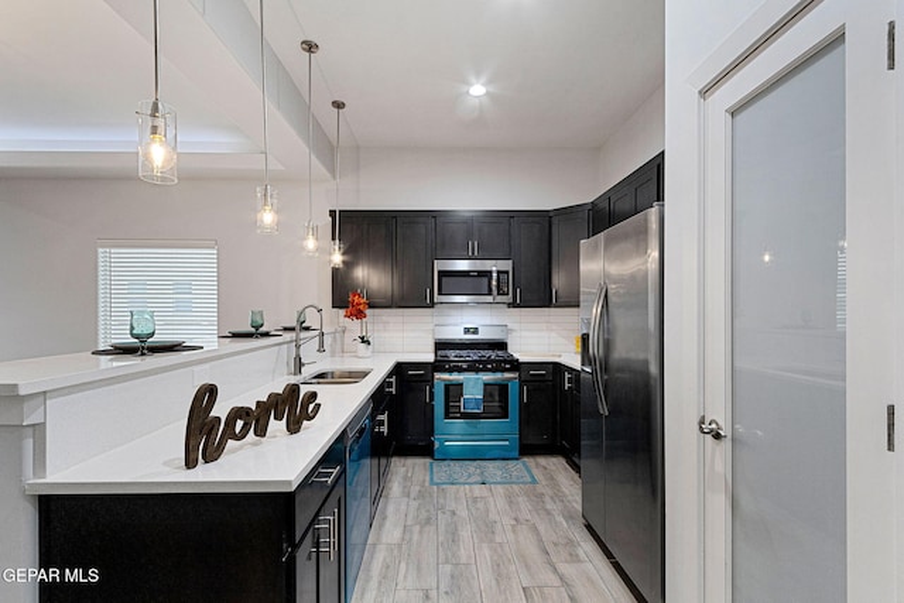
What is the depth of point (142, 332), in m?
1.78
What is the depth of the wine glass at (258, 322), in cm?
295.9
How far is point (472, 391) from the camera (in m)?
4.24
